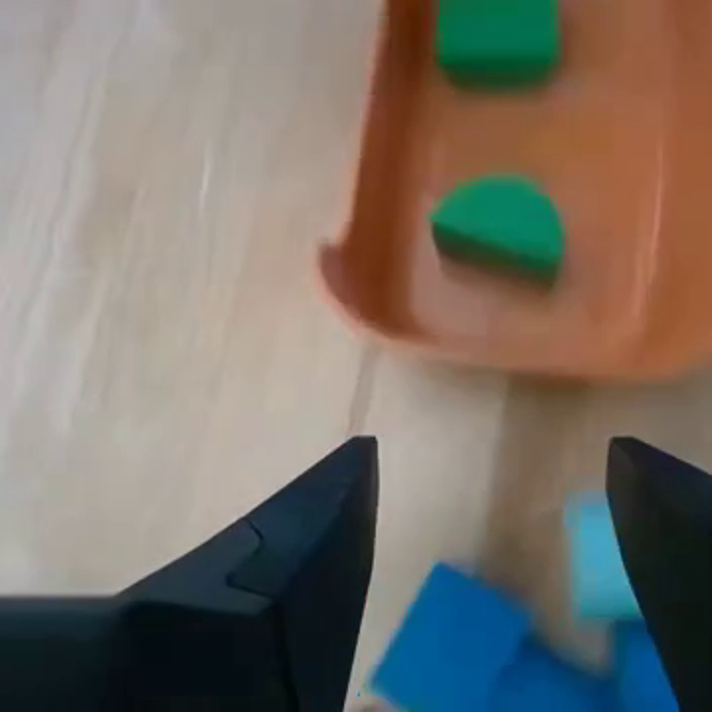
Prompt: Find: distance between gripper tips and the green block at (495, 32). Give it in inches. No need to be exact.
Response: Something like 6 inches.

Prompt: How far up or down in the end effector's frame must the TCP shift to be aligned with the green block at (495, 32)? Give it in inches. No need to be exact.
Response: Go 3 inches up.

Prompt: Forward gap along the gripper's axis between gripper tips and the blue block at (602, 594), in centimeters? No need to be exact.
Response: 5 centimeters along the approach axis.

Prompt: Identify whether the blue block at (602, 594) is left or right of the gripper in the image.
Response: Should be right.

